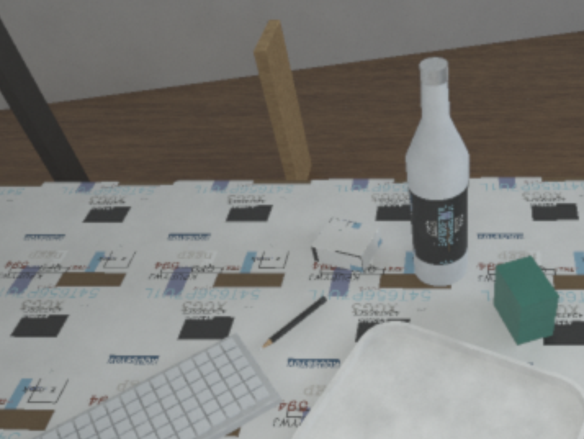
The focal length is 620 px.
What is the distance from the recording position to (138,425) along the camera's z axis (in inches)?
29.20

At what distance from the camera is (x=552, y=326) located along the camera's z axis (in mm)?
720

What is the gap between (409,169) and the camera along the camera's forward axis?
74.7 cm

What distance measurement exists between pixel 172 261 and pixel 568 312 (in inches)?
23.11

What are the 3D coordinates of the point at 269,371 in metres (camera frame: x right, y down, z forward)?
(-0.029, 0.192, 0.783)

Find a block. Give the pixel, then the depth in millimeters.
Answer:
[525, 300], 691 millimeters

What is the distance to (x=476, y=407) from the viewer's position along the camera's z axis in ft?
2.202

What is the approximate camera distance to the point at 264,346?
80.8cm

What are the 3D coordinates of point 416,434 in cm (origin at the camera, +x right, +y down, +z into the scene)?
(13.9, 24.3, 66.1)

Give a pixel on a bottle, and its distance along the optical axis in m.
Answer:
[437, 184], 0.730 m

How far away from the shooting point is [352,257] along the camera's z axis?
876mm

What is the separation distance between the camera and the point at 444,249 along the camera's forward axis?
0.793 m

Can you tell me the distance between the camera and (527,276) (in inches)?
28.35

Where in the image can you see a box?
[347, 244]
